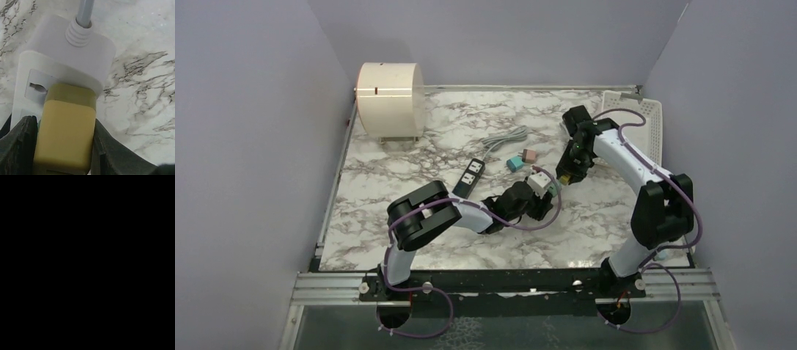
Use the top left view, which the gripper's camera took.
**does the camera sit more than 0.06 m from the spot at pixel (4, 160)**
yes

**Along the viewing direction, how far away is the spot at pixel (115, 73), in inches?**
About 9.1 in from the camera.

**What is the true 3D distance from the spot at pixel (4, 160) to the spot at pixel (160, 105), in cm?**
Approximately 20.5 cm.

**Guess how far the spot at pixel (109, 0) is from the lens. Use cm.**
Roughly 19.0 cm from the viewpoint.

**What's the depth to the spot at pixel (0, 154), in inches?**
The camera is 3.4 in from the spot at pixel (0, 154).

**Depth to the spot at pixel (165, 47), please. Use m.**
Depth: 0.213 m.

